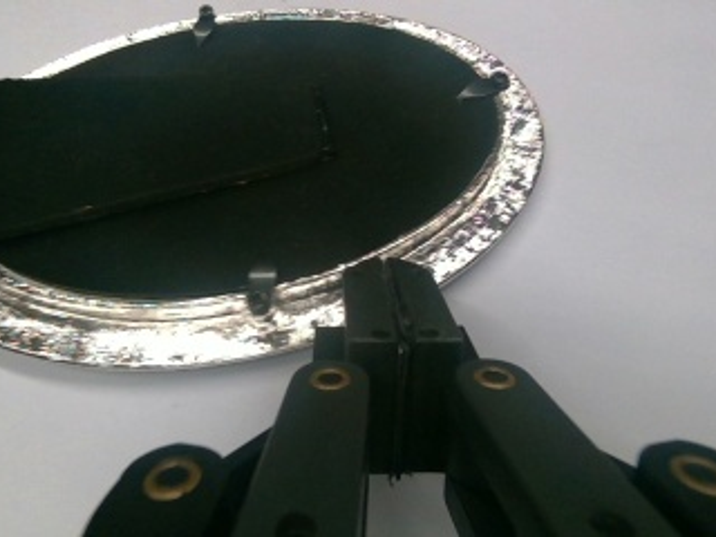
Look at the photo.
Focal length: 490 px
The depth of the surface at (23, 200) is 160 millimetres.
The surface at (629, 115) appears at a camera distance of 190 millimetres.
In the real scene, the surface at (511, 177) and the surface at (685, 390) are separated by 78 millimetres, point to point.
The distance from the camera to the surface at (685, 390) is 123 millimetres.
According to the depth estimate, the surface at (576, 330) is 134 millimetres from the camera.
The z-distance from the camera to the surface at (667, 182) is 167 millimetres.
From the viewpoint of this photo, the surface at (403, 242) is 139 millimetres away.
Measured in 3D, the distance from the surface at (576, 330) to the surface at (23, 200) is 180 millimetres.
